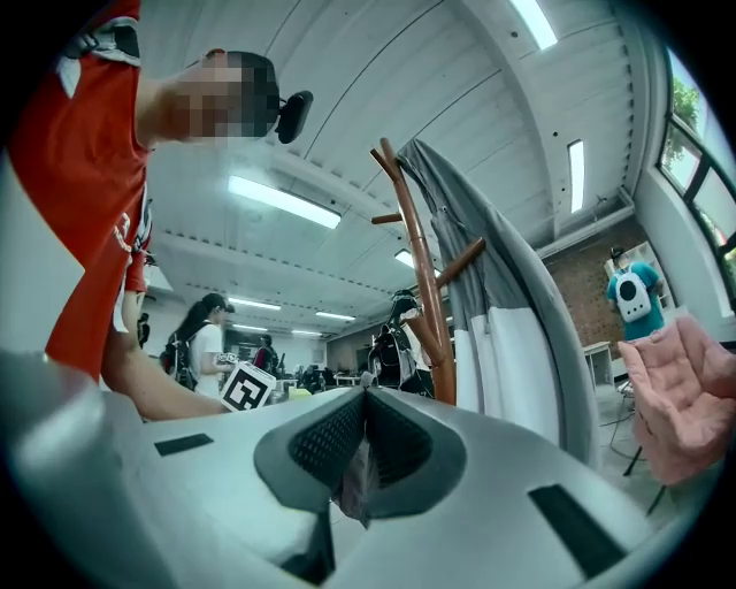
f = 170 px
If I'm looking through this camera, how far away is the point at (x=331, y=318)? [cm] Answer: Somewhere near 479.3cm.
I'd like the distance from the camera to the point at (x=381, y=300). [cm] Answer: 452.7cm.
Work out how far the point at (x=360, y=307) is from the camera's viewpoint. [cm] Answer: Approximately 476.4cm.
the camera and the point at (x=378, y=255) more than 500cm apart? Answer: no
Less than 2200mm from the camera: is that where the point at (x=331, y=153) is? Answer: yes
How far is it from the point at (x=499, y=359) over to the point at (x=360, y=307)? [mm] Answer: Roughly 4625mm.
